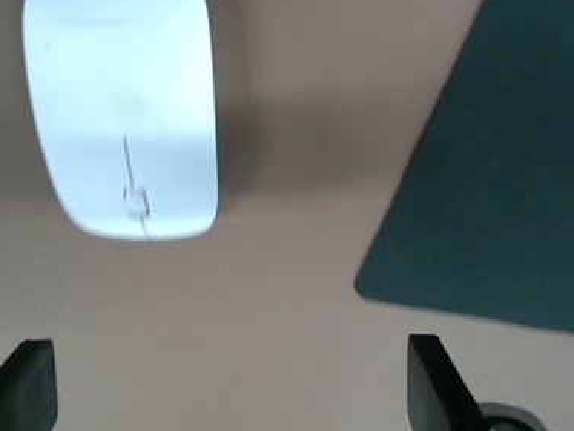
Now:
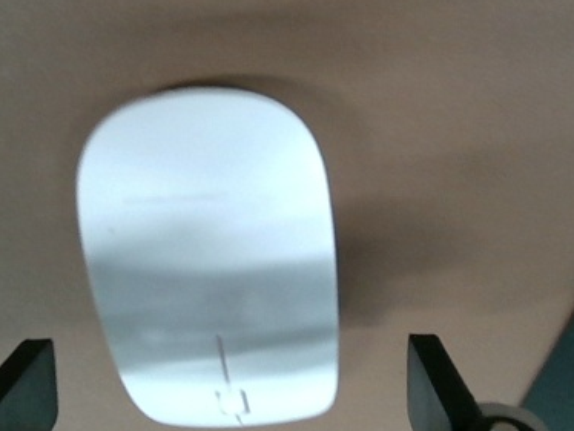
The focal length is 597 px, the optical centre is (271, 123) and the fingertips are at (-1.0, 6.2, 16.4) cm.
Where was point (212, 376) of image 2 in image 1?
[121, 178]
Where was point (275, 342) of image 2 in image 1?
[168, 152]
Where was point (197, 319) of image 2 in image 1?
[109, 122]
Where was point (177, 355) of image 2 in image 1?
[94, 155]
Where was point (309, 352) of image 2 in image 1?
[194, 163]
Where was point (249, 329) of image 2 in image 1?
[148, 137]
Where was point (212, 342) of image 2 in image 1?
[120, 145]
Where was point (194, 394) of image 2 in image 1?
[107, 197]
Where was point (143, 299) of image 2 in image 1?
[69, 103]
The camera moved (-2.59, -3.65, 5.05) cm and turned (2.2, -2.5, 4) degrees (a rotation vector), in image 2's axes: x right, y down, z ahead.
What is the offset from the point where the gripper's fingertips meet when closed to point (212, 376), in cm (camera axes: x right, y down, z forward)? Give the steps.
In image 1: (121, 178)
Lens distortion: small
Corrected for the turn = (121, 178) rotated by (-2.2, 2.5, -4) degrees = (153, 210)
Disparity in y = 210 - 376 = -166 px
Pixels from centre = 210 - 123 = 87 px
Depth = (focal length * move down - pixels from centre * move ahead) / disparity = (597 * (-3.65) - 87 * 5.05) / (-166) = (-2179.05 - 439.35) / (-166) = -2618.4 / (-166) = 15.8 cm
Right of the camera = (x - centre x) * depth / focal length = (212 - 271) * 15.8 / 597 = -1.6 cm
Down from the camera = (y - centre y) * depth / focal length = (376 - 123) * 15.8 / 597 = 6.7 cm
Offset = (right, down, depth) - fingertips = (-1.6, 6.7, 15.8) - (-1.0, 6.2, 16.4) = (-0.6, 0.5, -0.6) cm
Between the fingers? yes
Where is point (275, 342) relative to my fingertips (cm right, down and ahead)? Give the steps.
In image 1: (168, 152)
Lens distortion: small
Corrected for the turn = (168, 152) rotated by (-2.2, 2.5, -4) degrees = (197, 181)
Disparity in y = 181 - 342 = -161 px
Pixels from centre = 181 - 123 = 58 px
Depth = (focal length * move down - pixels from centre * move ahead) / disparity = (597 * (-3.65) - 58 * 5.05) / (-161) = (-2179.05 - 292.9) / (-161) = -2471.95 / (-161) = 15.4 cm
Right of the camera = (x - centre x) * depth / focal length = (275 - 271) * 15.4 / 597 = 0.1 cm
Down from the camera = (y - centre y) * depth / focal length = (342 - 123) * 15.4 / 597 = 5.6 cm
Offset = (right, down, depth) - fingertips = (0.1, 5.6, 15.4) - (-1.0, 6.2, 16.4) = (1.1, -0.6, -1.0) cm
Between the fingers? yes
